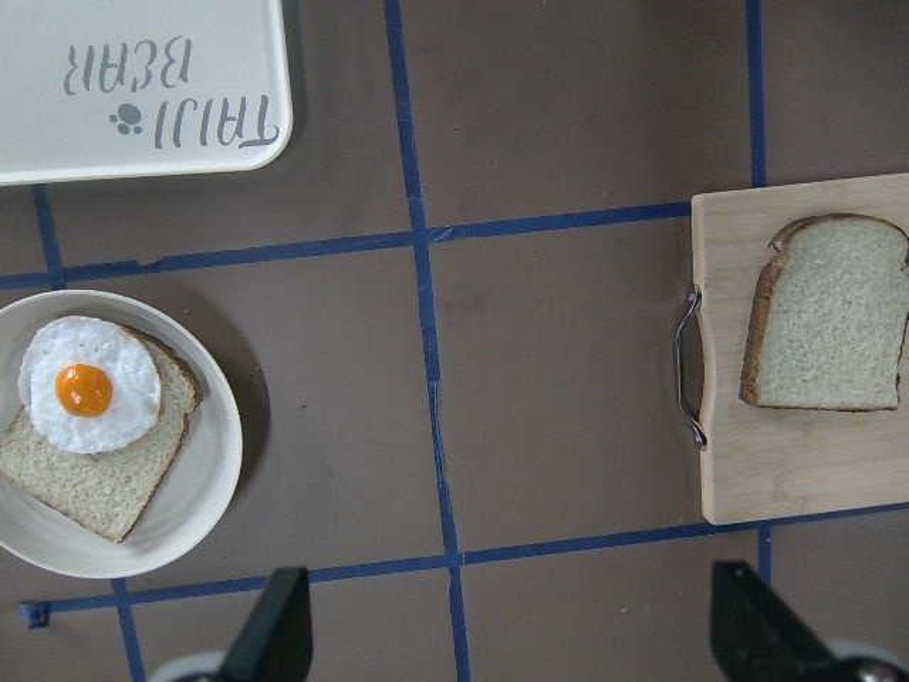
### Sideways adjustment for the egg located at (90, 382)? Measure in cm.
left 25.0 cm

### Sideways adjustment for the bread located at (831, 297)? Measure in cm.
right 24.1 cm

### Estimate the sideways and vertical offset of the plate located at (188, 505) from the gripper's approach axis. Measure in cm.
left 20.2 cm, down 9.1 cm

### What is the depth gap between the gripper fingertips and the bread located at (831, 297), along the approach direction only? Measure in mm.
approximately 297 mm

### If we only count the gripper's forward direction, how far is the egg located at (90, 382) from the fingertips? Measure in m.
approximately 0.267 m

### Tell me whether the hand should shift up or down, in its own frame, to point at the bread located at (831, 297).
up

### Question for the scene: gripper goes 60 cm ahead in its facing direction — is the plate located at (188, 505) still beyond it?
no

